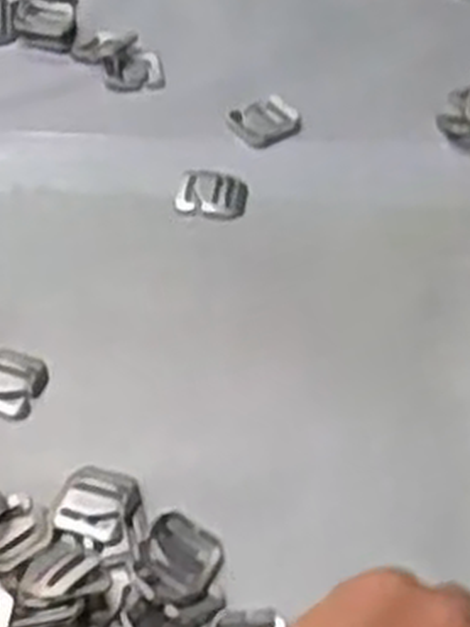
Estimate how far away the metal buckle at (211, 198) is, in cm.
63.2
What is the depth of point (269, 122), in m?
0.669
